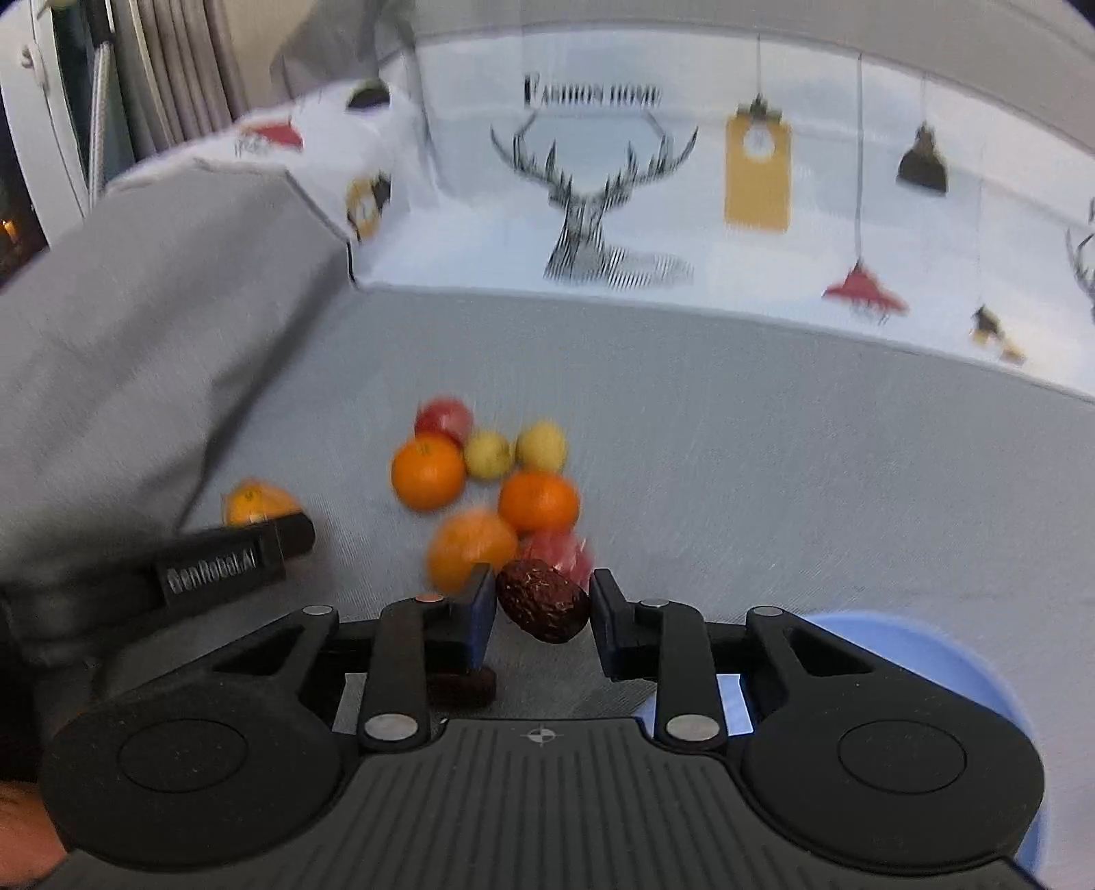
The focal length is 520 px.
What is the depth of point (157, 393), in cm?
23.6
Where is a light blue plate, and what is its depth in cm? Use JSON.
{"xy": [918, 647], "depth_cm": 15.8}
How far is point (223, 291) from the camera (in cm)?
27.7
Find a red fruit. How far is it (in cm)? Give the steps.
Position in the image: (443, 415)
Edge pixels: (418, 411), (471, 426)
Apparent size = sqrt((471 - 418)^2 + (426 - 411)^2) = 55 px
Real size: about 3.1 cm
Distance from the camera = focal length * real size / apparent size = 520 * 3.1 / 55 = 29.3 cm
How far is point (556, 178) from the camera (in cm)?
43.6
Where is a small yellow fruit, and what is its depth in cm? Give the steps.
Position in the image: (488, 452)
Edge pixels: (488, 430), (488, 480)
Apparent size = 480 - 430 = 50 px
Real size: about 2.5 cm
Distance from the camera = focal length * real size / apparent size = 520 * 2.5 / 50 = 26.0 cm
